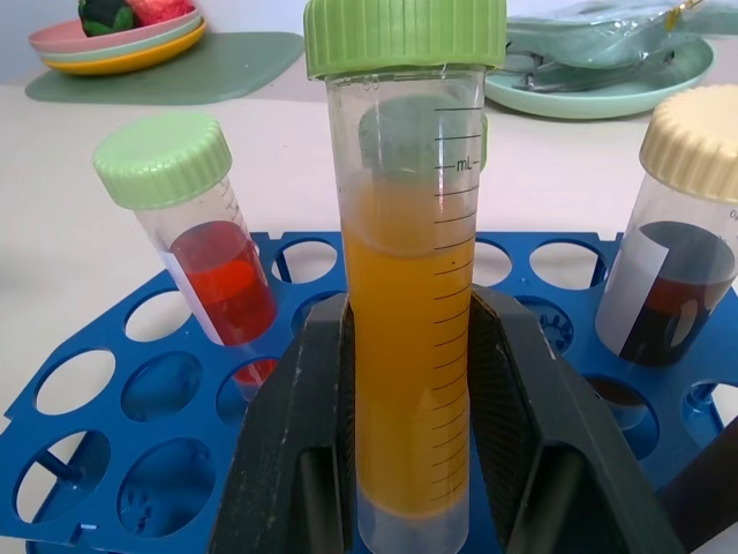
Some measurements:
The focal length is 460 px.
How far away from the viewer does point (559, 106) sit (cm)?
The depth is 34 cm.

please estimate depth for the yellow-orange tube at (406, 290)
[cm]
8 cm, roughly.

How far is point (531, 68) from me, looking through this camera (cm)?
The camera is 37 cm from point (531, 68).

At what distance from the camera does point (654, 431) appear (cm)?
14 cm or so.

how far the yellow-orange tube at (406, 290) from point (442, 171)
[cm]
Roughly 2 cm.

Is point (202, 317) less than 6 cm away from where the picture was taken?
no

